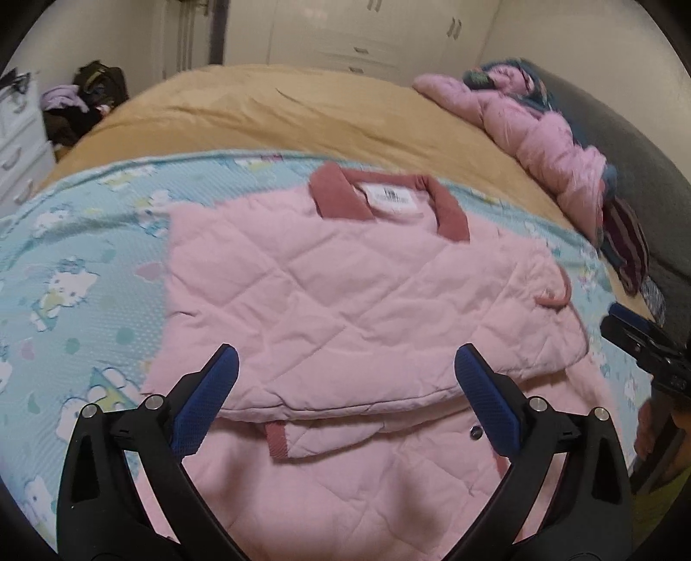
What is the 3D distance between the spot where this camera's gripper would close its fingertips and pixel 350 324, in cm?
5.1

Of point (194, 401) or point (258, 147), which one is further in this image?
point (258, 147)

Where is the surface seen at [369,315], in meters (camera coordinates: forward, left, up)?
(0.187, -0.017, -0.029)

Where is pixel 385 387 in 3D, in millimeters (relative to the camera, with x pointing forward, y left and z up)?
(153, -25, -70)

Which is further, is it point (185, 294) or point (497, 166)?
point (497, 166)

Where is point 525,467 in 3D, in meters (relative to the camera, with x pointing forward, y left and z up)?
(0.041, -0.044, -0.047)

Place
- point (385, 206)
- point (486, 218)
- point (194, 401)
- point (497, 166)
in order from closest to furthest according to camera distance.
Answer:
point (194, 401), point (385, 206), point (486, 218), point (497, 166)

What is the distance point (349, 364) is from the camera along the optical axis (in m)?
0.16

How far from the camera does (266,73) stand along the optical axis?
0.93m

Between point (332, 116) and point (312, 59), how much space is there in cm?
190.4

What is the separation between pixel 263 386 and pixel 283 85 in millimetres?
1030

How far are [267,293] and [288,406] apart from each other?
0.08m

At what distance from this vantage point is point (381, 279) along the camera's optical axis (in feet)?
0.69

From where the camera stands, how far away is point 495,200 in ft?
1.62

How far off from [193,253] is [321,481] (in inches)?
7.87

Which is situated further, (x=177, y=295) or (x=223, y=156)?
(x=223, y=156)

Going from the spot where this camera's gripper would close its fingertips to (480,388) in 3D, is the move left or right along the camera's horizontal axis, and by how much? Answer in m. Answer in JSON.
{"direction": "right", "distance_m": 0.051}

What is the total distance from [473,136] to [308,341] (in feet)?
3.60

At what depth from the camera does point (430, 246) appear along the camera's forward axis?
0.810ft

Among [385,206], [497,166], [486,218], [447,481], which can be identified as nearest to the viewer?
[447,481]

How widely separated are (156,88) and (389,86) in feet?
3.83

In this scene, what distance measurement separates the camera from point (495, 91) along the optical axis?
0.97 metres

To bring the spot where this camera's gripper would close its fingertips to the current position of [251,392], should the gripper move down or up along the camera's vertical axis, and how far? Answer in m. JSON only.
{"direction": "down", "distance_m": 0.034}

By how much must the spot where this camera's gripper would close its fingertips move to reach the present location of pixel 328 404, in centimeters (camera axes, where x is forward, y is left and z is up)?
(1.2, 1.0, -4.0)

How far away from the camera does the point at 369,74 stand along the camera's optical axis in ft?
6.41

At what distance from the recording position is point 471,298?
21.2 centimetres

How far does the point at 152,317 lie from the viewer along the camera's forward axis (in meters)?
0.21
